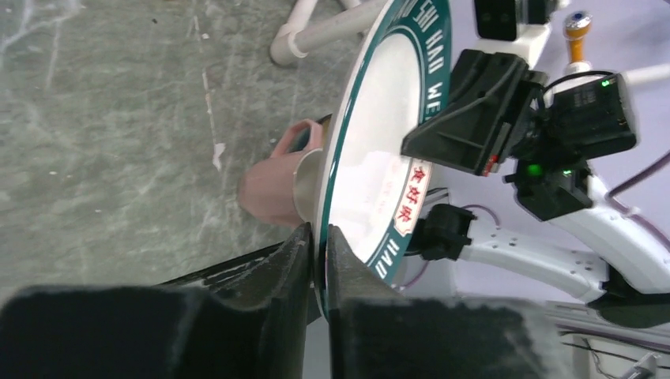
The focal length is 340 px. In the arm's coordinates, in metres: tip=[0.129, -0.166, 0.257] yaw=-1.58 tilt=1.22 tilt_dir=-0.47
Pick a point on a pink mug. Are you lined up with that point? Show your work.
Pink mug: at (277, 183)
Where the gripper would land if lowered vertically: (115, 229)
Gap right in the image ≈ 0.109 m
Gap up in the image ≈ 0.046 m
Image right, in the arm's axes = (cos(yaw), sin(yaw)) = (cos(-1.58), sin(-1.58)) = (-0.009, -1.000)
Image up, in the arm's axes = (-sin(yaw), cos(yaw)) = (1.000, -0.009)
Move = gap right · image right + gap up · image up = 0.109 · (-0.009, -1.000) + 0.046 · (1.000, -0.009) = (0.045, -0.109) m
New position = tip + move = (0.129, -0.166) + (0.045, -0.109) = (0.174, -0.275) m
Distance to move = √(0.045² + (-0.109)²) = 0.118 m
Lined up (within 0.02 m)? 0.118 ≥ 0.02, so no
